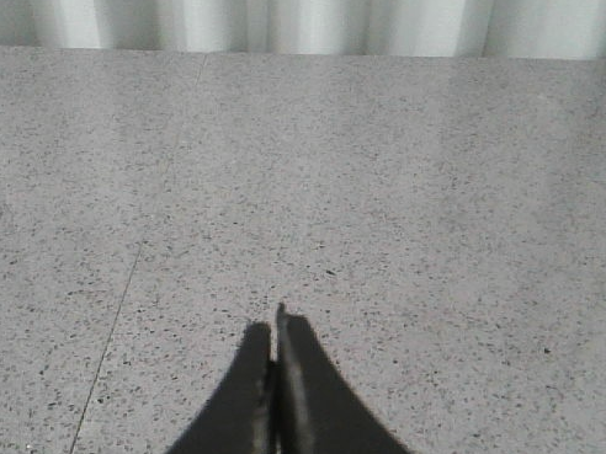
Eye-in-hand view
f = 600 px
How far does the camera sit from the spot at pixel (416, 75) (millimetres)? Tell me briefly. 627 mm, roughly.
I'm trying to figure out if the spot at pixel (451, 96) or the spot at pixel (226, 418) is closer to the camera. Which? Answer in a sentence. The closer one is the spot at pixel (226, 418).
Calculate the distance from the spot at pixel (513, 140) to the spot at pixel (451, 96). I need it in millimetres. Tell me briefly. About 91 mm, straight-line.
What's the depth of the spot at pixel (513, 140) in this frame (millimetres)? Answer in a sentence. That's 524 mm.
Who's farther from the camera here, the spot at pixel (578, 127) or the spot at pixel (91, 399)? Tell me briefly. Probably the spot at pixel (578, 127).
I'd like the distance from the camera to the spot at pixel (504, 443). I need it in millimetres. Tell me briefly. Looks like 295 mm.
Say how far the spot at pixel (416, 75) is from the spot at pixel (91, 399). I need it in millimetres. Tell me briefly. ~463 mm
